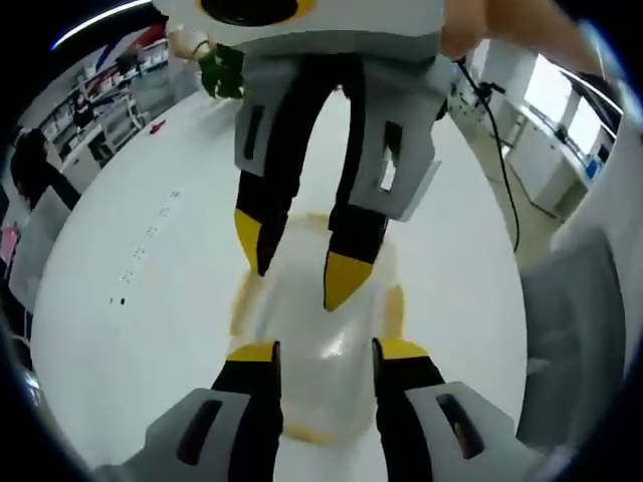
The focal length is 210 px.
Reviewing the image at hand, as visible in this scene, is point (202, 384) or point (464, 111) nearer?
point (202, 384)

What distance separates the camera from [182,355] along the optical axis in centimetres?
17.6

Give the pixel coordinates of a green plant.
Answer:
[223, 70]

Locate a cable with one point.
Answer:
[503,171]

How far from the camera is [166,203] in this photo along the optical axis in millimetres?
302

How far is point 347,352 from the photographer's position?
194 mm

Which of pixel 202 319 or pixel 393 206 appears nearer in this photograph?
pixel 393 206

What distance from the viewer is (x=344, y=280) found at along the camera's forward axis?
10.0cm

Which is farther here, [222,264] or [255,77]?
[222,264]

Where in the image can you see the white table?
(141, 331)

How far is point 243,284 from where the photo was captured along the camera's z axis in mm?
229

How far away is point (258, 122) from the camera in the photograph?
0.275ft

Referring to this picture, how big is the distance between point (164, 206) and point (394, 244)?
386mm

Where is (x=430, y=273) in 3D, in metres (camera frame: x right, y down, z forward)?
(0.130, 0.039, 0.244)

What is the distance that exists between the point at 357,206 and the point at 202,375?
0.23 metres

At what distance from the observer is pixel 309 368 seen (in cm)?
18.4

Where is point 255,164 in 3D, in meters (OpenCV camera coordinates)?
(-0.035, -0.038, 0.096)

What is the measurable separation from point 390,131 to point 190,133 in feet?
2.04

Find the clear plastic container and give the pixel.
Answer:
(313, 319)

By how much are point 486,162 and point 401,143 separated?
2959 mm

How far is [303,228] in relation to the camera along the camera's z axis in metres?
0.28
